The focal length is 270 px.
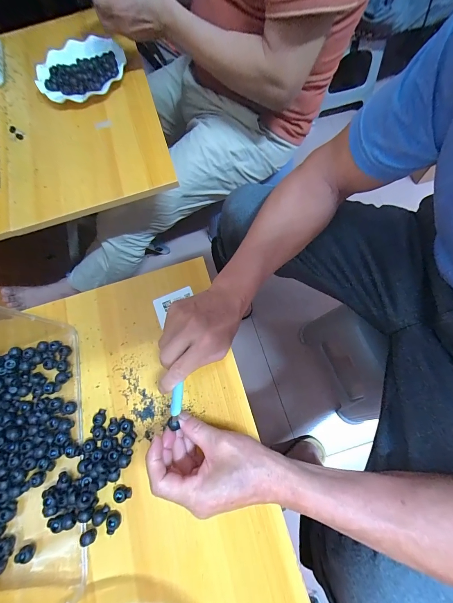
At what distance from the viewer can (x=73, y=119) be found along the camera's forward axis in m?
0.529

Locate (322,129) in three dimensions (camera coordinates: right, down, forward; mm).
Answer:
(424, -754, 1170)

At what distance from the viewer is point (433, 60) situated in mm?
224

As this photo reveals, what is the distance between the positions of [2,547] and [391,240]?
651 mm

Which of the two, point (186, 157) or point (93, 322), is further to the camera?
point (186, 157)

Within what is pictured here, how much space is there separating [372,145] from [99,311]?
407 millimetres

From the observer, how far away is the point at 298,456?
0.655 m

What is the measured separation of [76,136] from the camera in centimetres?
51.8

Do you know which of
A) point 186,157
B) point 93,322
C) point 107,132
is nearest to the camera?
point 93,322

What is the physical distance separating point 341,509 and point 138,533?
0.730 feet

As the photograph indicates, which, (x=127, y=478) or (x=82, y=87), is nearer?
(x=127, y=478)

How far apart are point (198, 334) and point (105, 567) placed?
10.83 inches

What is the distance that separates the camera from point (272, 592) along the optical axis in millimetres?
277

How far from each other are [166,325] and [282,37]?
1.481 ft

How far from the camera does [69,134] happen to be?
51.9cm

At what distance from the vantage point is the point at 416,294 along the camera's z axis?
1.352 feet

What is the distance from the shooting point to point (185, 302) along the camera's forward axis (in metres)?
0.327

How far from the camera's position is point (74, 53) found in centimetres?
54.8

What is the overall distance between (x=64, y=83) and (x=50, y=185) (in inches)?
9.18

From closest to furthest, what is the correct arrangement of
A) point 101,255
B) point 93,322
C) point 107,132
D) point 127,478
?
point 127,478 → point 93,322 → point 107,132 → point 101,255

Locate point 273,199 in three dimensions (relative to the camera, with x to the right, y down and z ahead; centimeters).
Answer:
(6.4, -14.0, 36.6)

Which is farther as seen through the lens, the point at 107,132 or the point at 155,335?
the point at 107,132

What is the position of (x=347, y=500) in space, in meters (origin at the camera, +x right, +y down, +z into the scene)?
(0.115, 0.189, 0.253)
